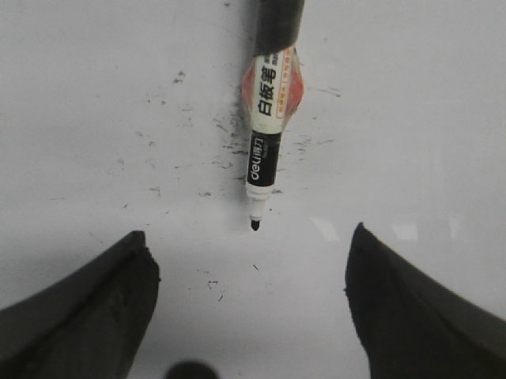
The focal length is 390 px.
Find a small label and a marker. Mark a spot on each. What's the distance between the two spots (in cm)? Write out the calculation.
Small label: pixel (264, 145), depth ≈ 18.0 cm
Marker: pixel (273, 88), depth ≈ 16.8 cm
Difference across the image ≈ 2.4 cm
Depth difference = 18.0 - 16.8 = 1.2 cm
Straight-line distance = sqrt(difference across the image^2 + depth difference^2) = sqrt(2.4^2 + 1.2^2) = 2.7 cm
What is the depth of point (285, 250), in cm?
23.8
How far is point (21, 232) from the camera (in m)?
0.233
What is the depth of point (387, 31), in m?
0.182
